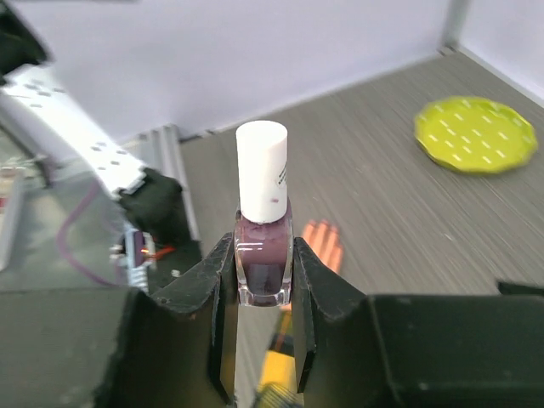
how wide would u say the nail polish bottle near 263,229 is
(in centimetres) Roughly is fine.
2 centimetres
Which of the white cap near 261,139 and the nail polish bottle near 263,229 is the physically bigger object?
The nail polish bottle
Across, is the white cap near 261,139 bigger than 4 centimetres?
Nope
